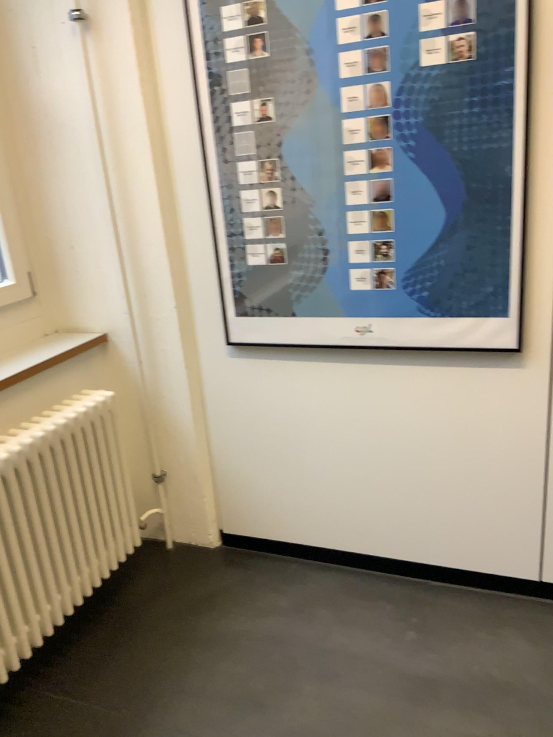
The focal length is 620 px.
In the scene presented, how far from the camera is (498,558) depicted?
1977mm

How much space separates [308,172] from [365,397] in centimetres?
72

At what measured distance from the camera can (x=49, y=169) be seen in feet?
6.91

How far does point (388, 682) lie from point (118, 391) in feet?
4.29

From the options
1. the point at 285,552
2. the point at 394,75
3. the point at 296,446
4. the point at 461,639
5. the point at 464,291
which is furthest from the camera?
the point at 285,552

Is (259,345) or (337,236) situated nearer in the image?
(337,236)

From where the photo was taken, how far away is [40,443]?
1739 mm

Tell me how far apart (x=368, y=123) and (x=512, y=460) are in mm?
1065

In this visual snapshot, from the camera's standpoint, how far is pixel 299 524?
2229 millimetres

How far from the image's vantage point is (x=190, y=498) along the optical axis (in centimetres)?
235

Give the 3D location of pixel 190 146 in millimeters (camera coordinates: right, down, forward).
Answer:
(-264, -664, 1912)

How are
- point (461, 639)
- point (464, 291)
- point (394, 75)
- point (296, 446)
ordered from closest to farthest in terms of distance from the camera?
point (394, 75) < point (464, 291) < point (461, 639) < point (296, 446)

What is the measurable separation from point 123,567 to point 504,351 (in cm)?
155

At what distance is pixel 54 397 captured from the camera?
6.54ft

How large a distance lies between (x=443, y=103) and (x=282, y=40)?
18.8 inches

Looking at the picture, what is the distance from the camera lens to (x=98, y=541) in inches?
78.6

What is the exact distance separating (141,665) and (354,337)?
1.18 metres

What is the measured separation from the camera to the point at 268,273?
1932mm

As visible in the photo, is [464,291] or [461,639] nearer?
[464,291]

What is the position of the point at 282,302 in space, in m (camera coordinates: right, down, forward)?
(0.02, -0.18, 1.95)

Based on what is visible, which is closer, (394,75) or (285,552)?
(394,75)

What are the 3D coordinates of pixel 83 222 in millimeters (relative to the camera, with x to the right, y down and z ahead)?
(-662, -479, 2125)

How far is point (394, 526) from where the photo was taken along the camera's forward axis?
209 centimetres
